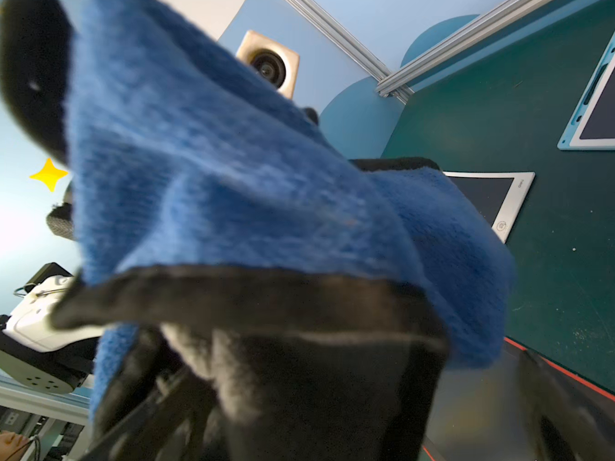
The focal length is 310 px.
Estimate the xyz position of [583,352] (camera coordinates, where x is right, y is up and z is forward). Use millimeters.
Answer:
(244, -101, 244)

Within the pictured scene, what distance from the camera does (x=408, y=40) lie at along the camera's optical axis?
2.283 ft

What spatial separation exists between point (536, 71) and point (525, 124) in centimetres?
10.9

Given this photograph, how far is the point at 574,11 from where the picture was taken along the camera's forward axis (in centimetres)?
40.8

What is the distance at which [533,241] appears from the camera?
327mm

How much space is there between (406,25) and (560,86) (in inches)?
15.92

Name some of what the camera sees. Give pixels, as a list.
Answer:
- cloth [227,171]
- red-framed tablet [589,389]

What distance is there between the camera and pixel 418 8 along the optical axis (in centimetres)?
60.1

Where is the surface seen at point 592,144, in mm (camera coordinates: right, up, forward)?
(333, 92, 303)

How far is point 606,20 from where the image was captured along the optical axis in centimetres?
35.0

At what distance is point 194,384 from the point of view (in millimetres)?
97

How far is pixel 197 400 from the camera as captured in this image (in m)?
0.10

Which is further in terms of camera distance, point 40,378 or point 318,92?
point 318,92

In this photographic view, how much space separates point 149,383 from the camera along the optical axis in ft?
0.28

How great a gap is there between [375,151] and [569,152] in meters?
0.57

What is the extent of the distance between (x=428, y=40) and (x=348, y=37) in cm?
23.0

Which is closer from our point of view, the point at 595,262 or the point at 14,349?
the point at 595,262
